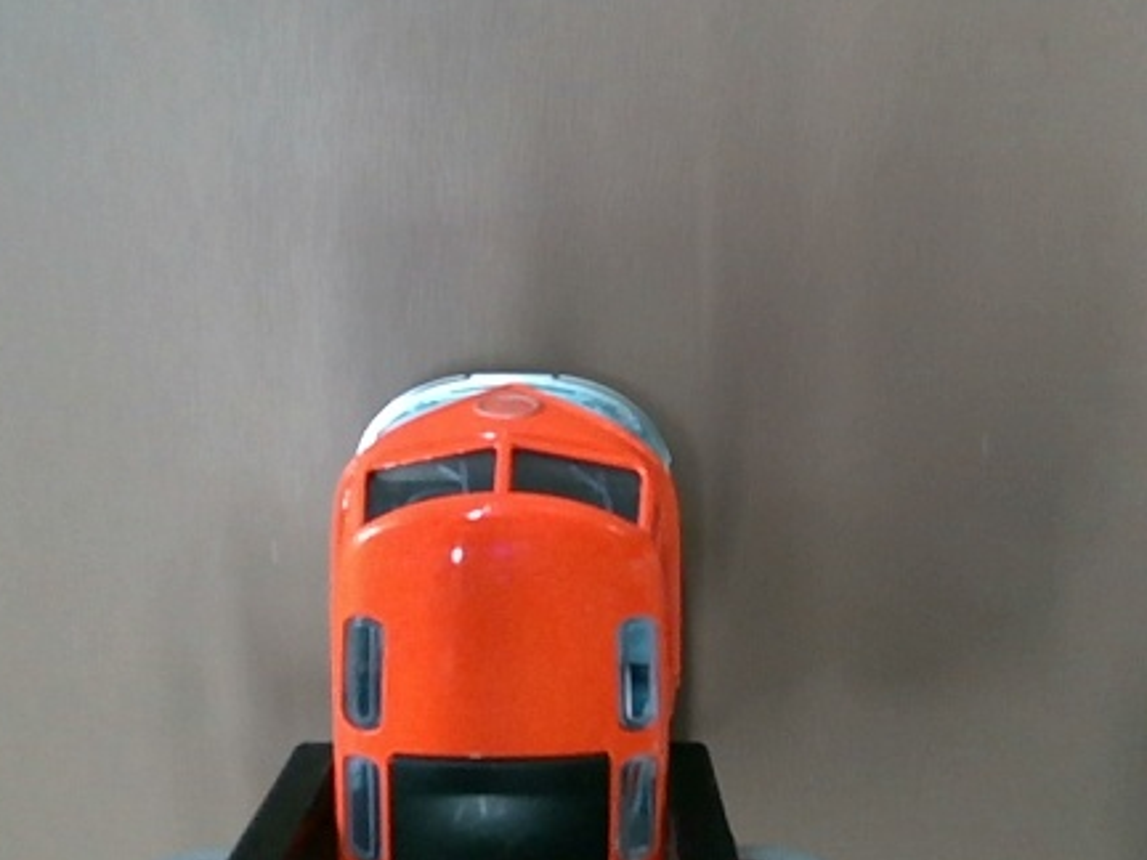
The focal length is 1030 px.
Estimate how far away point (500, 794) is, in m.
0.12
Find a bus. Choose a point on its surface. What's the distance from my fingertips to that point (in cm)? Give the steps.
Where the fingertips would meet: at (498, 796), depth ≈ 16.4 cm
Bus: at (505, 526), depth ≈ 12.3 cm
Forward = object depth − fingertip depth = 12.3 − 16.4 = -4.1 cm
Right of the fingertips ≈ 0.3 cm
Down from the fingertips ≈ -4.8 cm
Total distance = √(forward² + right² + down²) = √((-4.1)² + 0.3² + (-4.8)²) = 6.3 cm
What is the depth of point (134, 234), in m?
0.16
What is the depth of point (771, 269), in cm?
16.0
